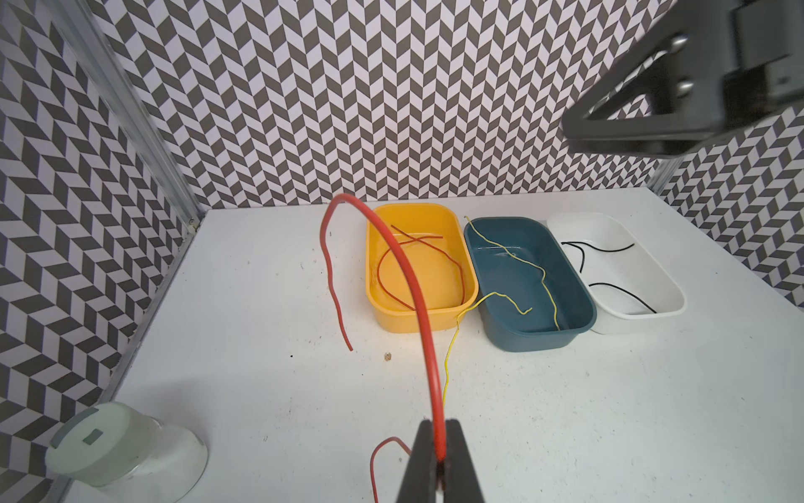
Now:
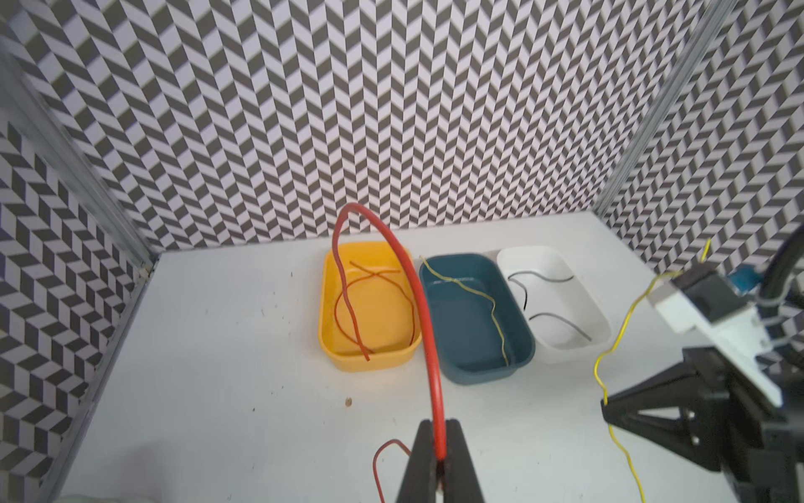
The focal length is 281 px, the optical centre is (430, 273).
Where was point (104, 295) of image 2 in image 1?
[155, 244]
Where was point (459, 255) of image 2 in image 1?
[508, 219]
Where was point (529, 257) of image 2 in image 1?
[583, 225]
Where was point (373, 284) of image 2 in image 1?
[414, 248]
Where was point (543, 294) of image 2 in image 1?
[598, 265]
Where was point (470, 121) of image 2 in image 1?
[521, 75]
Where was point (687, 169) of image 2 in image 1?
[772, 130]
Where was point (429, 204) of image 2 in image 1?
[470, 171]
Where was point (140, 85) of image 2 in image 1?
[195, 29]
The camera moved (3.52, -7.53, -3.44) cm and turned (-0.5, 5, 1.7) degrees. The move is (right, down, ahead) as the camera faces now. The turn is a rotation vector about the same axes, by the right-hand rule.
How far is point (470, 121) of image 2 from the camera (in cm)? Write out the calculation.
Match in image 1: (521, 75)
Lens distortion: small, but non-square pixels can throw off triangulation
Estimated depth ≈ 61.5 cm
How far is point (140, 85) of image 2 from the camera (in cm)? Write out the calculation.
Match in image 1: (195, 29)
Lens distortion: small, but non-square pixels can throw off triangulation
Estimated depth ≈ 43.3 cm
